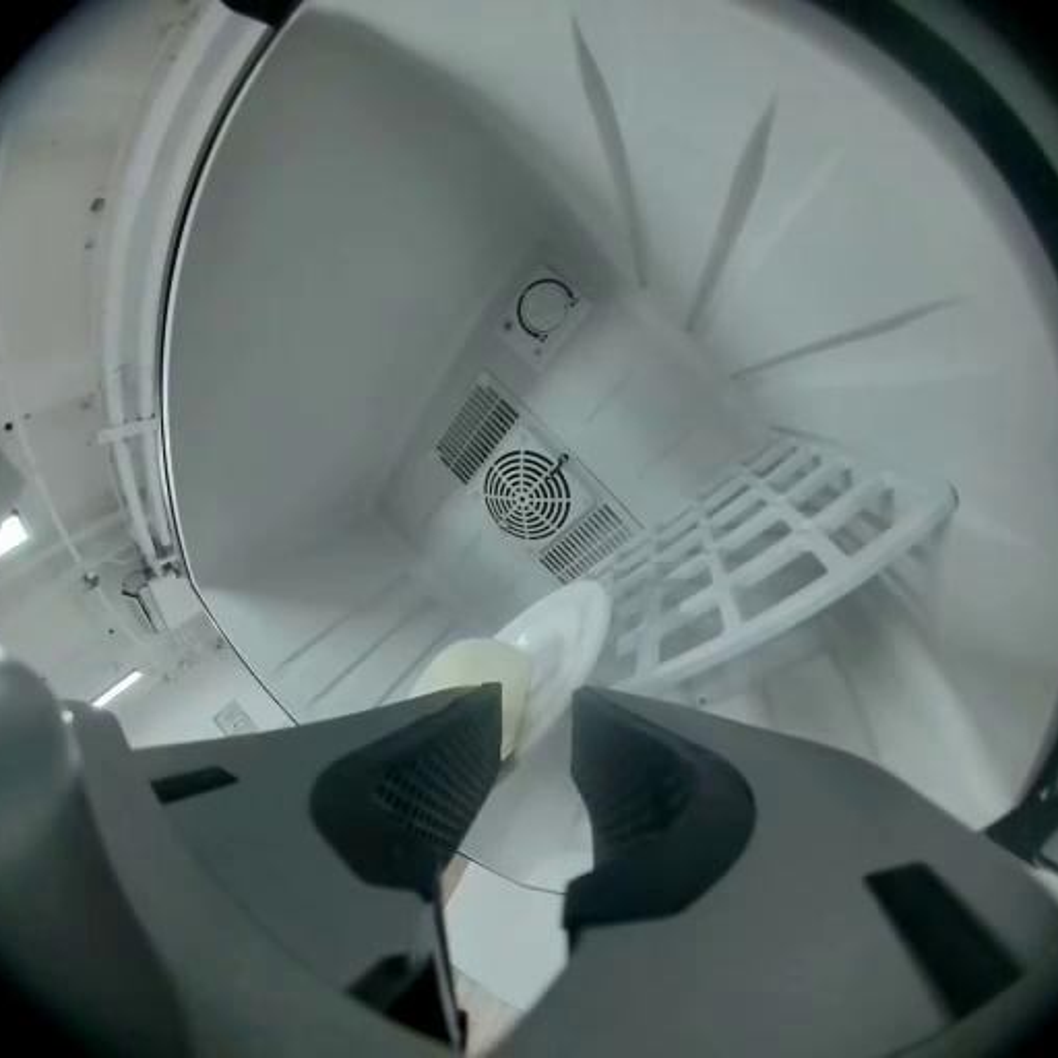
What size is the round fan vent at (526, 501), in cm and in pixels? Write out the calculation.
True size ≈ 8.1 cm
Endpoints: (526, 449), (526, 540)
Size in the image = 540 - 449 = 91 px
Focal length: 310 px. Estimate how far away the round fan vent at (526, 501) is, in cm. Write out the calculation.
Depth = focal length * true size / size in the image = 310 * 8.1 / 91 = 27.6 cm
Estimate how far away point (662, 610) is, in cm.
12.5
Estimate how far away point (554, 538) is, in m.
0.280
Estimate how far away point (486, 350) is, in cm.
23.3
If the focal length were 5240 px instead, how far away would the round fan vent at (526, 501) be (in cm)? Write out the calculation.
Depth = focal length * true size / size in the image = 5240 * 8.1 / 91 = 466.4 cm
